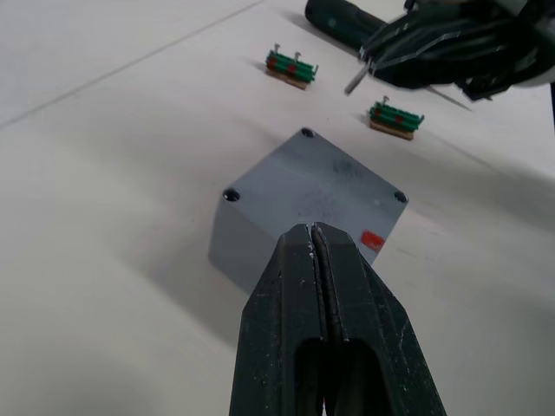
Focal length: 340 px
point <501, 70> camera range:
0.16 metres
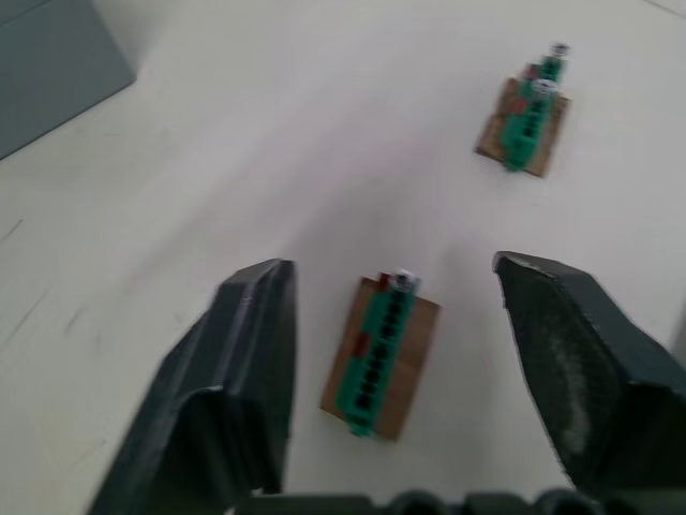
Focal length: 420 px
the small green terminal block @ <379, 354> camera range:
0.12 metres
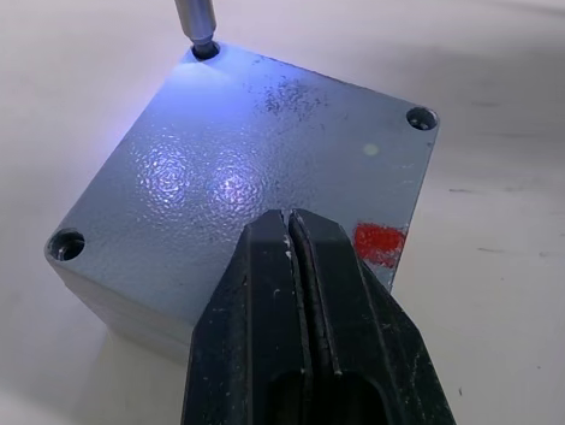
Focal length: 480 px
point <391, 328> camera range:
0.07 metres
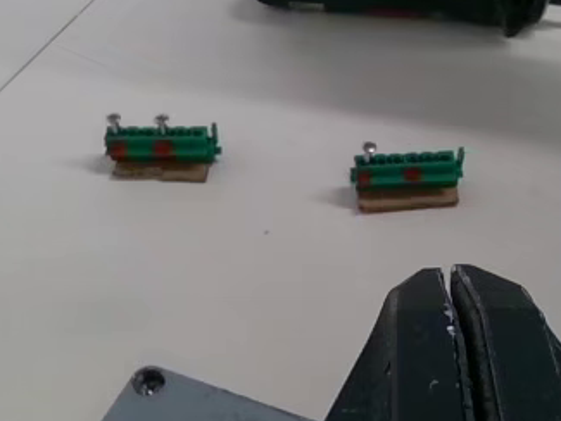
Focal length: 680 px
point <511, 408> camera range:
0.06 metres
